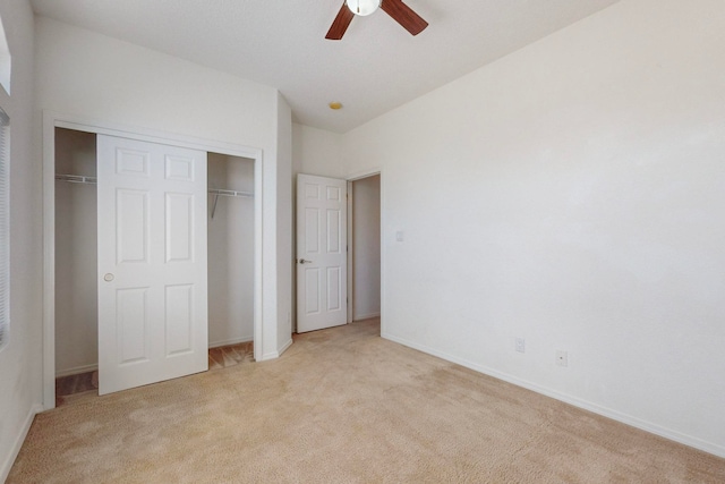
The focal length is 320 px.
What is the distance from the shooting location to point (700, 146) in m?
1.87

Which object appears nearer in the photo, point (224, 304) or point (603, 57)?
point (603, 57)

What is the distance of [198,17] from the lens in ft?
7.57

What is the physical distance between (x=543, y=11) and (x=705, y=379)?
8.23ft

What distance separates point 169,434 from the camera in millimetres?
2004

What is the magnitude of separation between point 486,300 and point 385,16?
7.94 feet

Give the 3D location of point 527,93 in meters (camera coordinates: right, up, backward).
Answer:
(1.34, 1.20, -2.63)

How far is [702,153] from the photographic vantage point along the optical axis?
1867 millimetres

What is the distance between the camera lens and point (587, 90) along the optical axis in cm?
230

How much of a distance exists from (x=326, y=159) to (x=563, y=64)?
292 centimetres

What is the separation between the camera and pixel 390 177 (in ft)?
12.7

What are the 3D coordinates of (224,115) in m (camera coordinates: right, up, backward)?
(-1.30, 1.20, -3.06)

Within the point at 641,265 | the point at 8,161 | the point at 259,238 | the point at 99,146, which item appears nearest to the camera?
the point at 8,161

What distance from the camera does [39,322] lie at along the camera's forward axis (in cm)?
226

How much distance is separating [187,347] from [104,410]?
71cm

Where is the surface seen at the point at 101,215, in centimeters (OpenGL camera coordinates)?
(-202, 20, -251)

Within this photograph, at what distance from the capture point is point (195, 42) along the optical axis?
2.59 metres

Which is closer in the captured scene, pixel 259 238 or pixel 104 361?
pixel 104 361

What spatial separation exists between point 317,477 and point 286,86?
129 inches

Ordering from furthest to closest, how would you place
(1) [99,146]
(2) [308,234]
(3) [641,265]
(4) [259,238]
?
1. (2) [308,234]
2. (4) [259,238]
3. (1) [99,146]
4. (3) [641,265]

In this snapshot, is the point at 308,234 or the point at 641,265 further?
the point at 308,234

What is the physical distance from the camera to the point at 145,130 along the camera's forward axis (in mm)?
2654

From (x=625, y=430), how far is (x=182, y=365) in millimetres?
3365
